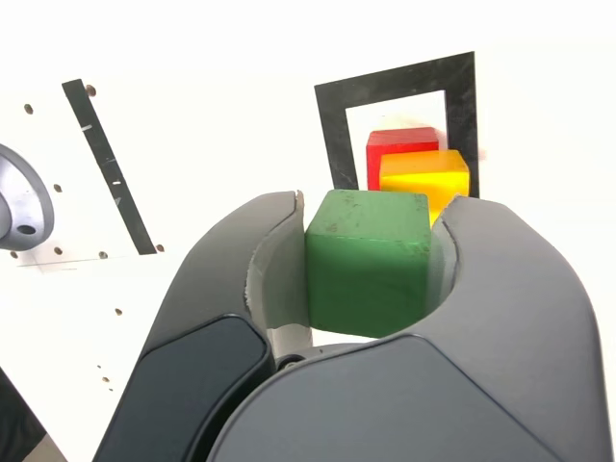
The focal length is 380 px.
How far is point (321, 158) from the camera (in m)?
0.263
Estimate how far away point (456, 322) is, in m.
0.063
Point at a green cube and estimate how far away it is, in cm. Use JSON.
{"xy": [345, 241], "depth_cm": 11.1}
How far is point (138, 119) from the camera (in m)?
0.282
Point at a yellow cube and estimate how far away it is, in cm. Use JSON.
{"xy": [435, 173], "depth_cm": 17.3}
